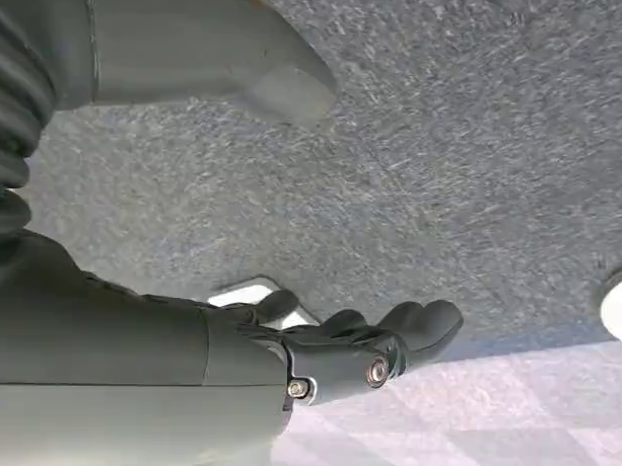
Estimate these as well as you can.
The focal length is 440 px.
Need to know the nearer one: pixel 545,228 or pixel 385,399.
Pixel 545,228
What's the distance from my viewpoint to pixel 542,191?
Roughly 734 mm
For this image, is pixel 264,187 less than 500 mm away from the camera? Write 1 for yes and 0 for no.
0
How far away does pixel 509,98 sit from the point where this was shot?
Roughly 638 mm
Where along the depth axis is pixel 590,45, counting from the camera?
Roughly 556 mm
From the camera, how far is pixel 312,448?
Roughly 1992 mm
